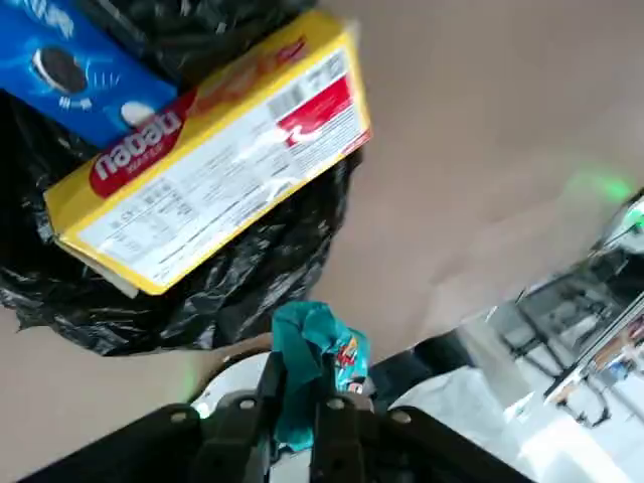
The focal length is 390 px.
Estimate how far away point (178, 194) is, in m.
0.232
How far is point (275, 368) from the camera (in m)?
0.136
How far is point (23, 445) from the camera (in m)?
0.457
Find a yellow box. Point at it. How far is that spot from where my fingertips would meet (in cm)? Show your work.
Where the fingertips would meet: pixel (303, 373), depth ≈ 15.6 cm
Yellow box: pixel (207, 175), depth ≈ 23.5 cm
Forward = object depth - fingertip depth = 23.5 - 15.6 = 7.9 cm
Right of the fingertips ≈ -6.1 cm
Down from the fingertips ≈ -9.4 cm
Distance = sqrt(forward^2 + right^2 + down^2) = sqrt(7.9^2 + (-6.1)^2 + (-9.4)^2) = 13.7 cm
